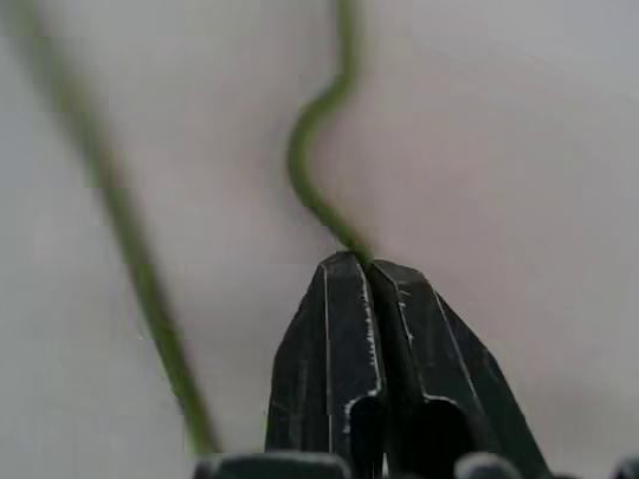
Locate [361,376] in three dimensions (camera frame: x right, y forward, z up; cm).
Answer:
(0.6, 6.2, -1.8)

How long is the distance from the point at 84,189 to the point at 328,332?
69 millimetres

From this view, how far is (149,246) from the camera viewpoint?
0.104 meters

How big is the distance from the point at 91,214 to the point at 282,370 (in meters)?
0.064

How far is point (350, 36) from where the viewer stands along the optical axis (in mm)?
104

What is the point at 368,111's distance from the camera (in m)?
0.104

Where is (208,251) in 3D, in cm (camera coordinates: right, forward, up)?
(-2.4, 10.3, -0.3)

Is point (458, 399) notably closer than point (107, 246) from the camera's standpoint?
Yes

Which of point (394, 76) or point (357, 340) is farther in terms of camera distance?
point (394, 76)

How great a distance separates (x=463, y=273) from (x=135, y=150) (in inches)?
3.07

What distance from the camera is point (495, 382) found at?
64 mm

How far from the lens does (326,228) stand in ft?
0.344

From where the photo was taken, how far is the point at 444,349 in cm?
6.6

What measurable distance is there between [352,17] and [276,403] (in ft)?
0.276

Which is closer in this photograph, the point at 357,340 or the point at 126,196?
the point at 357,340

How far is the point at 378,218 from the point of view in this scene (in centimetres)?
10.5

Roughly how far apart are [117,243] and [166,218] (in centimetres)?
1.2

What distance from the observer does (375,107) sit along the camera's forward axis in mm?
104

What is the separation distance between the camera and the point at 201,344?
0.103 m

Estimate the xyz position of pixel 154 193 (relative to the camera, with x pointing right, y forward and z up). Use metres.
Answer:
(-0.036, 0.103, 0.010)

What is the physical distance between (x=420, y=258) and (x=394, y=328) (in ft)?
0.128
